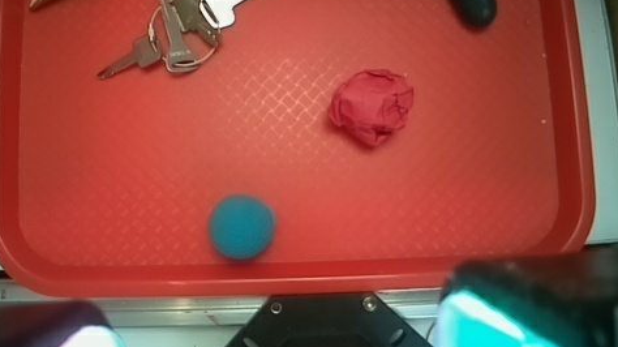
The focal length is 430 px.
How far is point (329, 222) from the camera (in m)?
0.289
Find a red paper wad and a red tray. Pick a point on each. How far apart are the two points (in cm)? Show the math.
Red paper wad: at (372, 105), depth ≈ 25.5 cm
Red tray: at (282, 155), depth ≈ 29.2 cm
Offset in the image plane ≈ 6.1 cm
Depth offset = 29.2 − 25.5 = 3.7 cm
Straight-line distance = √(offset in the image plane² + depth offset²) = √(6.1² + 3.7²) = 7.1 cm
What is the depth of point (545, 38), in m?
0.300
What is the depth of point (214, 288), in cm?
27.2
